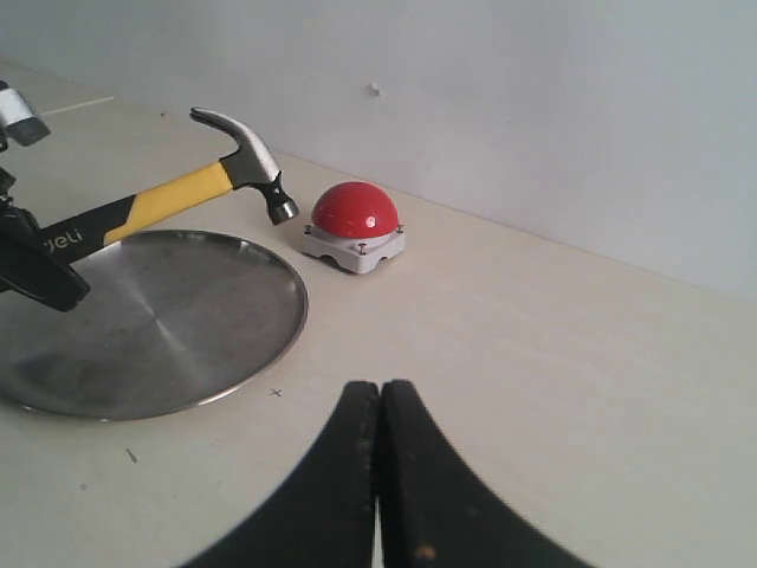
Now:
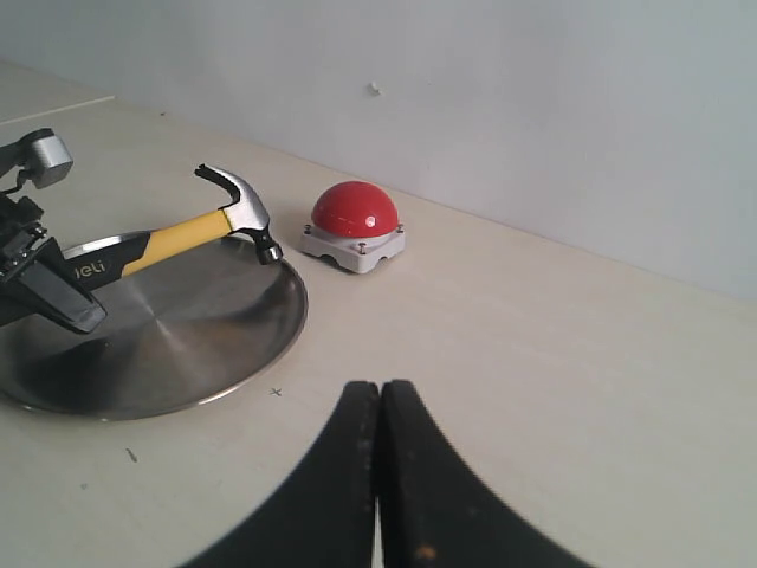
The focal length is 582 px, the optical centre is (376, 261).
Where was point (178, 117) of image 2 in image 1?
[177, 117]
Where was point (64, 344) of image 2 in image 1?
[63, 343]
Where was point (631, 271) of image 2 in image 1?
[630, 272]
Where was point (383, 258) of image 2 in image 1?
[384, 258]
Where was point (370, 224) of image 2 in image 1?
[370, 224]
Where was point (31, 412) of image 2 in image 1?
[30, 412]
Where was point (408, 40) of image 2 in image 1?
[408, 41]
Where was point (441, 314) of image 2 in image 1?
[441, 314]
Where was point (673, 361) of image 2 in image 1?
[673, 362]
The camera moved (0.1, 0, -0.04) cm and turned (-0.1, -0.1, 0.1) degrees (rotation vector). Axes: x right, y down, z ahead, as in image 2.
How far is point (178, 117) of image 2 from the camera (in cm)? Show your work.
In image 1: (177, 117)
Lens distortion: small
Without the rotation = (177, 117) rotated by (0.1, 0.1, -0.1) degrees = (178, 116)
Parallax in y = 116 - 117 = -1 px, too small to triangulate
Estimated depth ≈ 98.5 cm
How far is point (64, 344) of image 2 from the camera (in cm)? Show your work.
In image 1: (63, 343)
Lens distortion: small
Without the rotation = (63, 343) rotated by (0.1, 0.1, -0.1) degrees = (65, 342)
Parallax in y = 342 - 344 = -2 px, too small to triangulate
Estimated depth ≈ 46.8 cm
